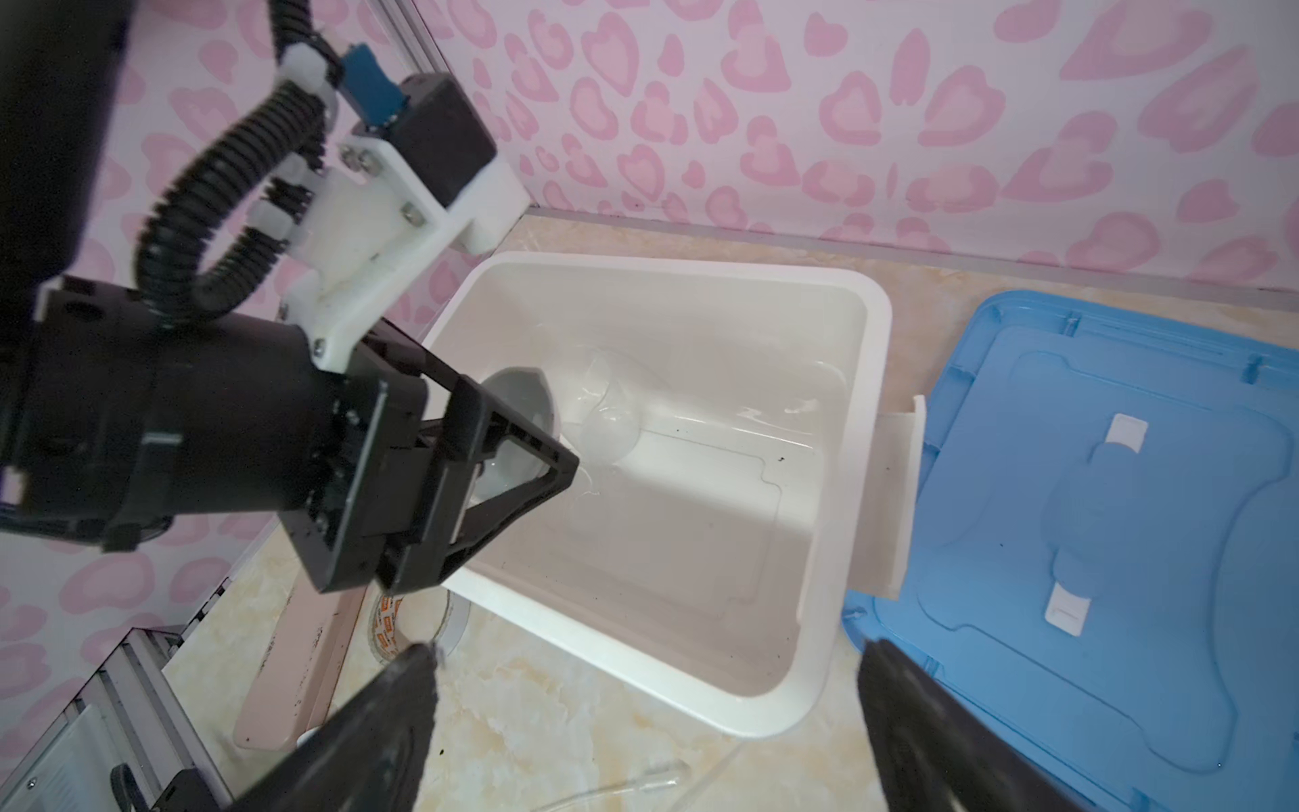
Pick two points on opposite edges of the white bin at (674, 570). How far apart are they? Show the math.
True size ≈ 24.0 cm
Edges: (607, 671), (669, 260)
Apparent size = √((669 - 607)² + (671 - 260)²) = 416 px
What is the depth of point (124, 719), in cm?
47.3
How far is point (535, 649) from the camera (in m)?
0.389
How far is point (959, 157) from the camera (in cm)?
41.4
